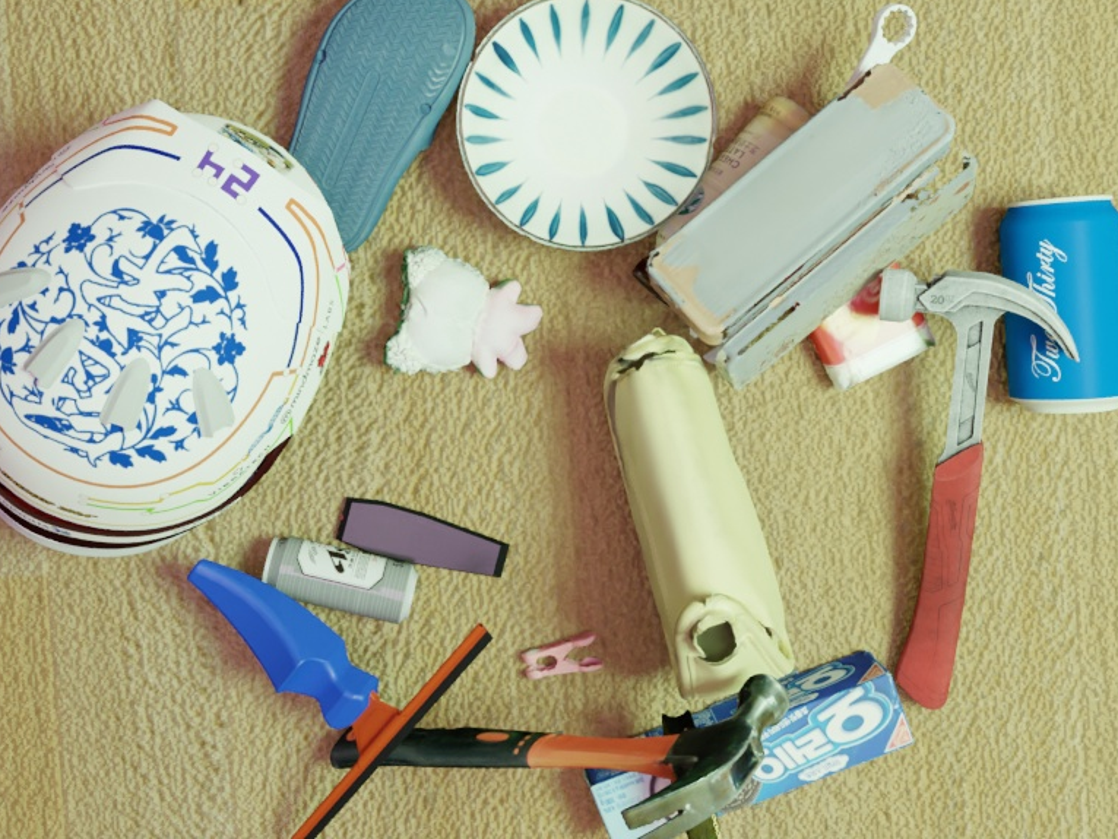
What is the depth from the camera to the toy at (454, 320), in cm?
96.2
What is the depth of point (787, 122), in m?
0.92
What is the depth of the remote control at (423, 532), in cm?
98.0
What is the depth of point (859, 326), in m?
0.94
